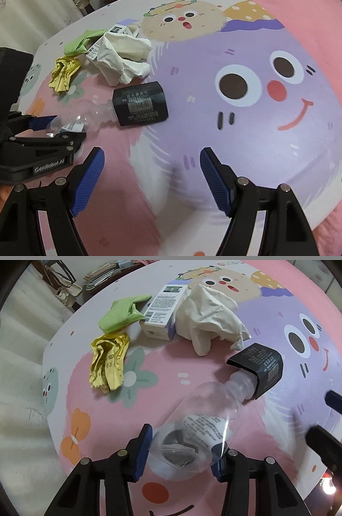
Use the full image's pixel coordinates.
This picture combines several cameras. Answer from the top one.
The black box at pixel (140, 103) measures 3 in across.
